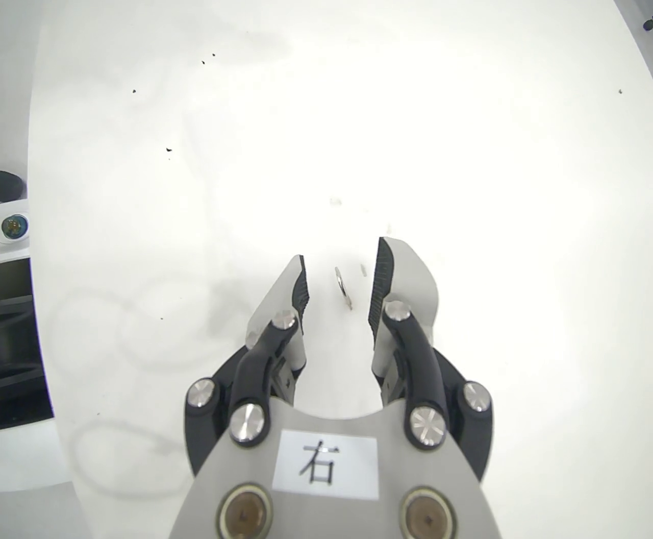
Please estimate how far the thin metal key at [342, 286] lies from the surface at [572, 249]. Best guess: 178 mm.
Q: distance between the surface at [279, 55] and the surface at [196, 246]? About 159 mm, straight-line.
Depth reading at the thin metal key at [342, 286]? About 163 mm from the camera.
dist the surface at [174, 8] to the surface at [523, 195]? About 322 mm.
Measure the straight-line distance from the surface at [160, 501] to the surface at [516, 443]. 252 mm
Of the two, the surface at [160, 501] and the surface at [572, 249], which is closest to the camera? The surface at [160, 501].
